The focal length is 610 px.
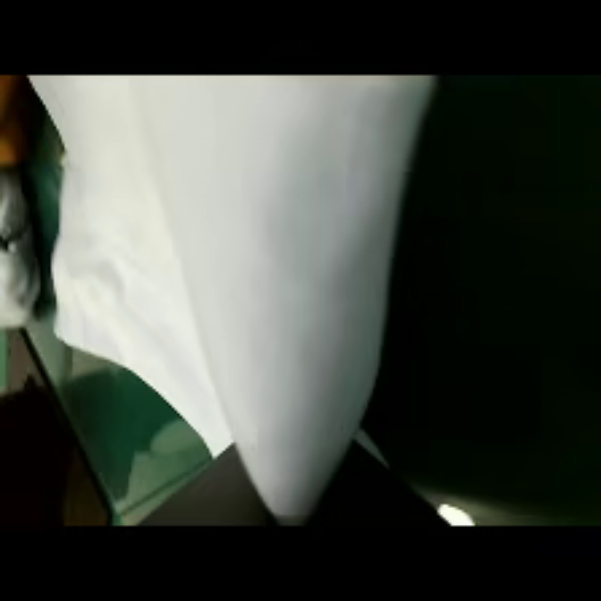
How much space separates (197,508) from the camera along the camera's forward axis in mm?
110
